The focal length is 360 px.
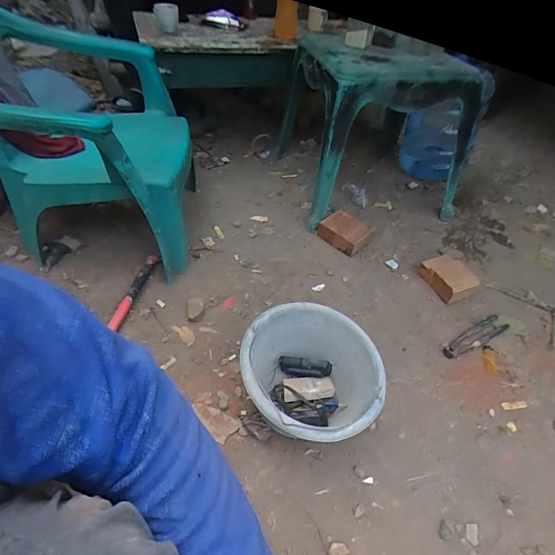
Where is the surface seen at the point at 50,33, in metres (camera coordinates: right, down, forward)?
(-0.477, -0.512, 0.747)

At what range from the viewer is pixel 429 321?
0.88m

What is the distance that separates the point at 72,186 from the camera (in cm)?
76.8

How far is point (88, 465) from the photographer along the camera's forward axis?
194 mm

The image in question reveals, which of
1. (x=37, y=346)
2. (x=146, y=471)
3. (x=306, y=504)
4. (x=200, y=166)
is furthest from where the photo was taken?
(x=200, y=166)

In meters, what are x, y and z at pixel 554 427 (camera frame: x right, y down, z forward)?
(0.559, 0.303, 0.718)

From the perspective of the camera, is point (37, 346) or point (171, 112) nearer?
point (37, 346)

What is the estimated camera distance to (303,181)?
48.62 inches

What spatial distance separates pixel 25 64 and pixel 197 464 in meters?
2.02

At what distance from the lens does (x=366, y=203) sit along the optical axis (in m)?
1.18

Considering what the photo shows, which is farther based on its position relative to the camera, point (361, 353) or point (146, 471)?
point (361, 353)

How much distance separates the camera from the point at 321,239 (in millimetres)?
1065

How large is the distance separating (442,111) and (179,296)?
0.98 m

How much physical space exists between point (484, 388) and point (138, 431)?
79.1 centimetres

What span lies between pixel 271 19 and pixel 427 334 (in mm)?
1081

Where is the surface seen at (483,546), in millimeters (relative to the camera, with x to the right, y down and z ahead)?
(335, 439, 579)

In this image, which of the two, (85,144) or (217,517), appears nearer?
(217,517)

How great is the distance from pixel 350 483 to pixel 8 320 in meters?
0.64

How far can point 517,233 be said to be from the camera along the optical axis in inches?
43.93

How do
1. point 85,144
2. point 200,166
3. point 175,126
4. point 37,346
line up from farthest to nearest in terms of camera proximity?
point 200,166 > point 175,126 > point 85,144 > point 37,346

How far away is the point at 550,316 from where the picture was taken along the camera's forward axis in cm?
90.7

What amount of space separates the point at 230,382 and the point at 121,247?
0.58 metres

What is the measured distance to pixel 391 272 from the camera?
3.281ft
